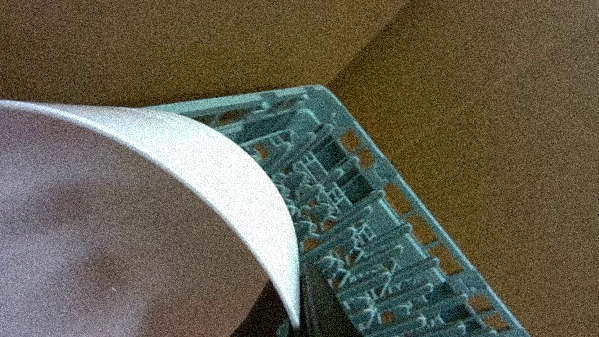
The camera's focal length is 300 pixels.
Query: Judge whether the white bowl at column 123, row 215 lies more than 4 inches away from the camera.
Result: Yes.
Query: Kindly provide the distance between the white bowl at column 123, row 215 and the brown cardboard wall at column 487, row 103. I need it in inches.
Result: 20.8 inches
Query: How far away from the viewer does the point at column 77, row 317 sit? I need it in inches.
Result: 5.0 inches from the camera.
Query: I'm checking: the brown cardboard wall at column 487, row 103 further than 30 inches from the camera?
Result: No.
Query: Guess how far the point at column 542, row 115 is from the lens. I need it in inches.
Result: Looks like 17.6 inches.
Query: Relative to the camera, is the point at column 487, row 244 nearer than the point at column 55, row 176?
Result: No.
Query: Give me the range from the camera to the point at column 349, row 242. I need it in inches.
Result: Maybe 14.9 inches.
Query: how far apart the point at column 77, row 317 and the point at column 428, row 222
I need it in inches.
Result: Roughly 14.9 inches in a straight line.
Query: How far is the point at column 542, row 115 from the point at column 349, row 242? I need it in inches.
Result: Around 13.9 inches.
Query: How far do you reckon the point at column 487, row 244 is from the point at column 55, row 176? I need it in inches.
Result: It's about 24.2 inches.
